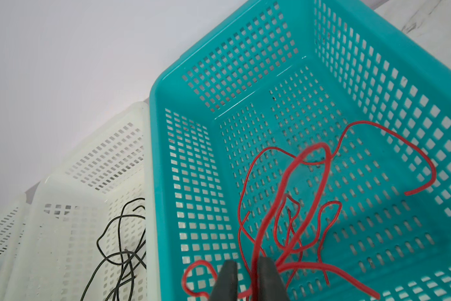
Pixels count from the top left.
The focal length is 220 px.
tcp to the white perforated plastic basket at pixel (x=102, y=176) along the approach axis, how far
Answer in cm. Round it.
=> Close to 28 centimetres.
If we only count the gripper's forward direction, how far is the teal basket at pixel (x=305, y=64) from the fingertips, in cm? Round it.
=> 29 centimetres from the fingertips.
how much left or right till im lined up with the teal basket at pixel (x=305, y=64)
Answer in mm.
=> Roughly 95 millimetres to the right for the teal basket at pixel (x=305, y=64).
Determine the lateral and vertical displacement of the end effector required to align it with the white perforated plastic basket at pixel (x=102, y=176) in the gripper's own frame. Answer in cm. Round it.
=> To center the white perforated plastic basket at pixel (x=102, y=176) on the tool axis, the gripper moves 26 centimetres to the left and 14 centimetres down.
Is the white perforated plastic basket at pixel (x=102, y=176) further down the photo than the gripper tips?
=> No.
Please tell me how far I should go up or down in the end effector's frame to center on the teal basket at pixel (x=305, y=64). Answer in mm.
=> In the gripper's frame, the vertical correction needed to align with the teal basket at pixel (x=305, y=64) is 36 millimetres up.
